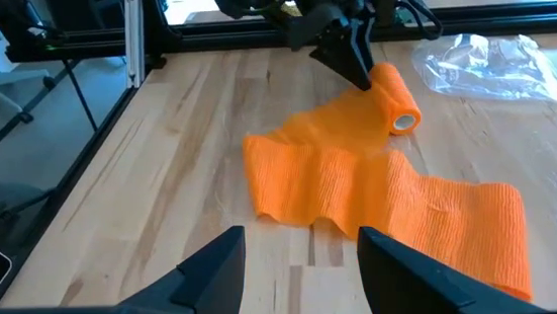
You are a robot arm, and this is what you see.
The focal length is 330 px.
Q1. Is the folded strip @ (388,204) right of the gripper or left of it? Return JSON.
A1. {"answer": "right"}

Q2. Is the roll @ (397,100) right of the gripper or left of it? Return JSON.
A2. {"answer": "right"}

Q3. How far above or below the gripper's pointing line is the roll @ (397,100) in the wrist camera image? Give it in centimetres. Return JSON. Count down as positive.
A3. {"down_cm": -1.6}

